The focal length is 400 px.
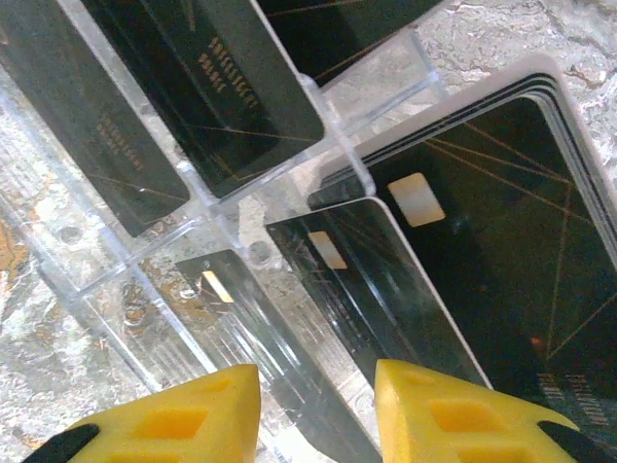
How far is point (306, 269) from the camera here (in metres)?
0.107

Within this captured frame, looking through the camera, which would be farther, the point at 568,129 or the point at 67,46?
the point at 67,46

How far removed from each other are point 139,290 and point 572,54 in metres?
0.240

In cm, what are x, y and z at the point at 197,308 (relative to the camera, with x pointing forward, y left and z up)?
(16.0, 4.4, -3.0)

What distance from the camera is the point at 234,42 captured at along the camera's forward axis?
0.072 metres

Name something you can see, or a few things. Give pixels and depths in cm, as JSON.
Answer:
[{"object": "credit cards", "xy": [498, 280], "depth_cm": 8.0}]

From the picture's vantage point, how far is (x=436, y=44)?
18.5 centimetres

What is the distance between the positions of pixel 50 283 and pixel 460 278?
0.139m

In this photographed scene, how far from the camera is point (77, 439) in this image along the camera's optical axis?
0.062 meters

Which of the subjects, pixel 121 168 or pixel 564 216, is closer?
pixel 564 216

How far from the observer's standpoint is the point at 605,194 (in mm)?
62

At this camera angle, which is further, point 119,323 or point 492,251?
point 119,323

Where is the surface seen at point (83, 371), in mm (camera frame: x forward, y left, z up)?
(150, 84, -52)

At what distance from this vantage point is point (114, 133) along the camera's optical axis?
9.5 centimetres

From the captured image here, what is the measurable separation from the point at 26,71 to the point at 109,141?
0.031m

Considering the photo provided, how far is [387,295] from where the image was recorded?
0.090 m

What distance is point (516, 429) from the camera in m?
0.061
